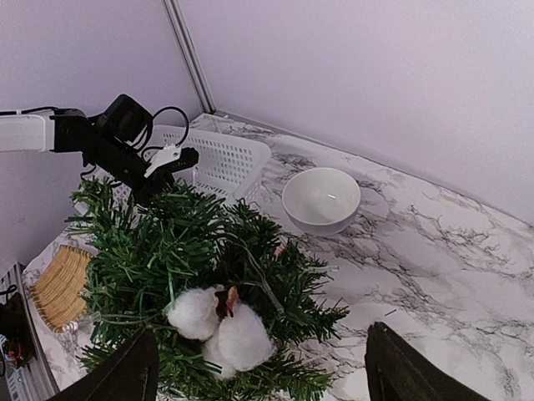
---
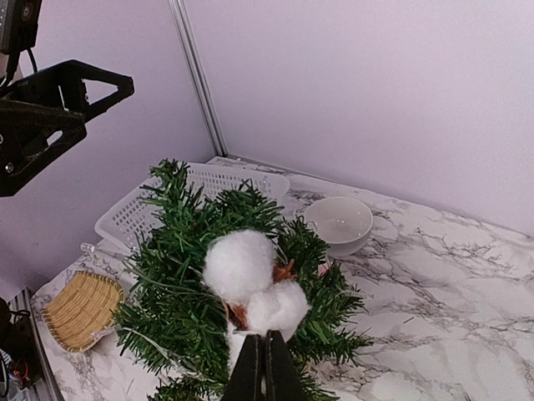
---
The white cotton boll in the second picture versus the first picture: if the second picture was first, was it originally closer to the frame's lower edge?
no
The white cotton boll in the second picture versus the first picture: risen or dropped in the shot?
risen
